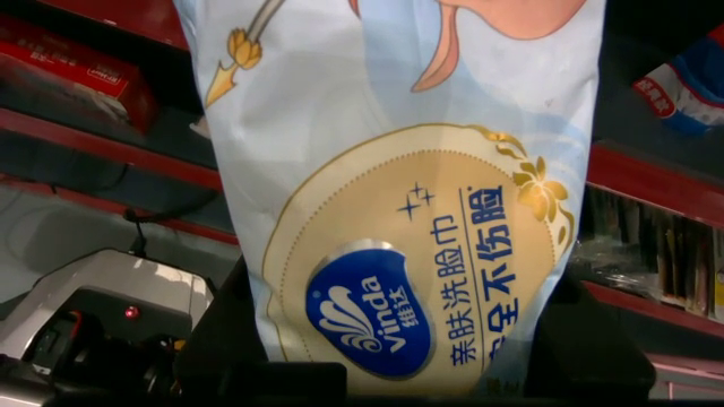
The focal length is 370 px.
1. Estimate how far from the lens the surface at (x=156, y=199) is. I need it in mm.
1013 millimetres
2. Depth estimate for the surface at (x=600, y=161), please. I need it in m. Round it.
0.35 metres
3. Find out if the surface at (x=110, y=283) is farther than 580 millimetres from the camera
yes
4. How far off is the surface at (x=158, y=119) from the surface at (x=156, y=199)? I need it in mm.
406 millimetres
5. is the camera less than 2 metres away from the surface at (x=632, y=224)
yes
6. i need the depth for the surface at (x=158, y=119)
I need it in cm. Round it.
68 centimetres
